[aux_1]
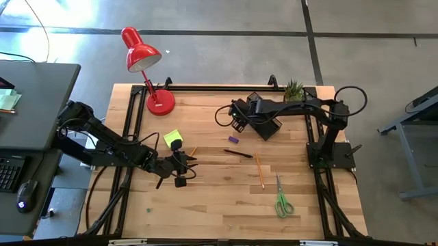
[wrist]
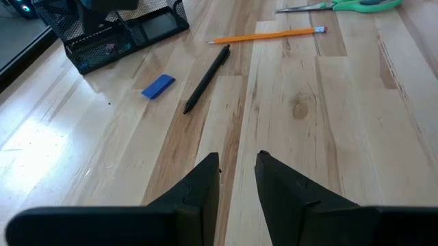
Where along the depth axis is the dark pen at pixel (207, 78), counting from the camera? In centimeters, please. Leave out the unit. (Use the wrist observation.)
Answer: 30.4
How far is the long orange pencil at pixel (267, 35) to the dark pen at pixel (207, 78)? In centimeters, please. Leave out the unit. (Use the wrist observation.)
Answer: 12.8
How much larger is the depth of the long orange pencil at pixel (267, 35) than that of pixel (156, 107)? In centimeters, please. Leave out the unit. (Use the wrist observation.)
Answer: 5.9
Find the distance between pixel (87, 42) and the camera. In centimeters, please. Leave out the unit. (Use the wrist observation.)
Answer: 37.3
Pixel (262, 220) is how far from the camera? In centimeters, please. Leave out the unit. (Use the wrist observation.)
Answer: 18.9
